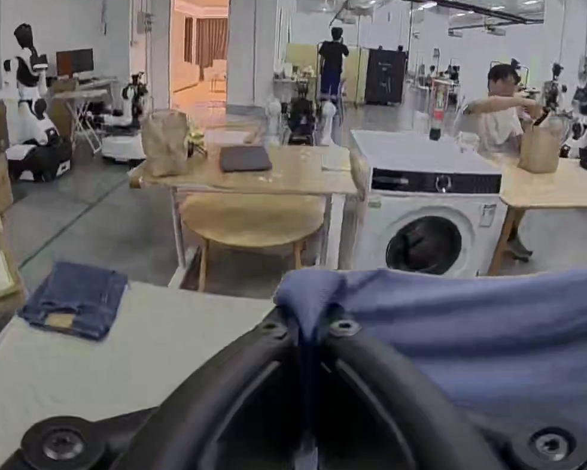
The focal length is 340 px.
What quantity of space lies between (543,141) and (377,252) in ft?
3.729

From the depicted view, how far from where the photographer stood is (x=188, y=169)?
1.405 metres

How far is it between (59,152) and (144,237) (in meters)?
1.619

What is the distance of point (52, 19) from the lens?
3410mm

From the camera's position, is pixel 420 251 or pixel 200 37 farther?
pixel 200 37

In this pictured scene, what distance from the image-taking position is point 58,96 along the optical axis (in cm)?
324.2

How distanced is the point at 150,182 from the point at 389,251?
3.378 ft

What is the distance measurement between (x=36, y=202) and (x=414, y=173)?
3002mm

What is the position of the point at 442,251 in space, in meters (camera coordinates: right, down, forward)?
(0.661, 0.096, 1.446)

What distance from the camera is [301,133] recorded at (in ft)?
8.316

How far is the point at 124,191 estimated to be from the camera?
2834 mm

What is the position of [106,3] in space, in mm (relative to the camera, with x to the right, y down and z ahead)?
(-3186, -3602, 4143)

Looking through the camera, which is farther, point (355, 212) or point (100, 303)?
point (355, 212)

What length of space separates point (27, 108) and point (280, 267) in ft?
9.469

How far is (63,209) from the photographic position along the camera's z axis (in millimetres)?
2419

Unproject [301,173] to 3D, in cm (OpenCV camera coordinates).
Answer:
(3.6, -26.3, 144.6)

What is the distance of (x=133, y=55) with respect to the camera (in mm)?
4718

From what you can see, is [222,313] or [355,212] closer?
[222,313]

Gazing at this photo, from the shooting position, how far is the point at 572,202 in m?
1.225

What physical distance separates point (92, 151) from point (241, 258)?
9.832 ft

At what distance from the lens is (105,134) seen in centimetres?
335.5

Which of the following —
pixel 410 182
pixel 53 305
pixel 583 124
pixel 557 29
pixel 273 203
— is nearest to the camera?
pixel 53 305

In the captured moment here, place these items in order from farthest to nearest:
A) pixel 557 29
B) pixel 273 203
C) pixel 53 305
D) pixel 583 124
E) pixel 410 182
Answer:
pixel 557 29
pixel 583 124
pixel 273 203
pixel 410 182
pixel 53 305
